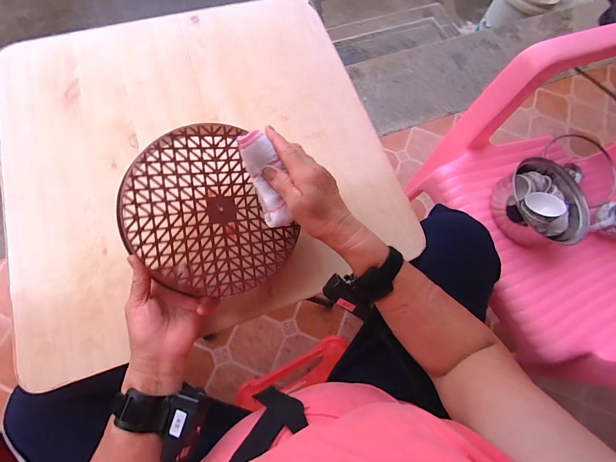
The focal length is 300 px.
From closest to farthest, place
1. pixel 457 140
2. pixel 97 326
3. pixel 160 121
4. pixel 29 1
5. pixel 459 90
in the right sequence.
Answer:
pixel 97 326
pixel 160 121
pixel 457 140
pixel 459 90
pixel 29 1

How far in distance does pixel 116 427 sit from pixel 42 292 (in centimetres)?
22.7

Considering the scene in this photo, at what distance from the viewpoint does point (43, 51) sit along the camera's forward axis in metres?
0.530

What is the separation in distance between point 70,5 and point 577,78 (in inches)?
96.02

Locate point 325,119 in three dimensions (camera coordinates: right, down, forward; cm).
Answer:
(3.1, -19.5, 52.0)

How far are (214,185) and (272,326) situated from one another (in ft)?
2.049

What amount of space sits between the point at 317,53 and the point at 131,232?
45.6 centimetres

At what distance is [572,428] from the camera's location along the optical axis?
241 millimetres

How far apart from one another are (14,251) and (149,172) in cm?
28.4

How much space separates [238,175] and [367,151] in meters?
0.249

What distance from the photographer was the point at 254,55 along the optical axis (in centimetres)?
54.8

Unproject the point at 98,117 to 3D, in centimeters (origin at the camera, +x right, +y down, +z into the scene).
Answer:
(-35.0, -19.0, 49.8)

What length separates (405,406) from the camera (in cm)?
30.8

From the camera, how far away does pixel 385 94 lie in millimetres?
1108

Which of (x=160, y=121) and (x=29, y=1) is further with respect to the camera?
(x=29, y=1)

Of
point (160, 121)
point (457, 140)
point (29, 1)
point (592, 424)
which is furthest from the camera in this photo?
point (29, 1)

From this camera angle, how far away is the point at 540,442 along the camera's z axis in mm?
225

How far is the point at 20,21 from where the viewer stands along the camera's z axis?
1610 mm

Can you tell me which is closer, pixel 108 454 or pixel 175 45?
pixel 108 454

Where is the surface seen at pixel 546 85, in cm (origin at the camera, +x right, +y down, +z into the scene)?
(100.7, -61.6, 125.9)

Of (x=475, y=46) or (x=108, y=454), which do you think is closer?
(x=108, y=454)

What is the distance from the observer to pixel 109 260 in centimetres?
43.4

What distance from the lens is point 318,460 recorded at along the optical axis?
0.825 feet
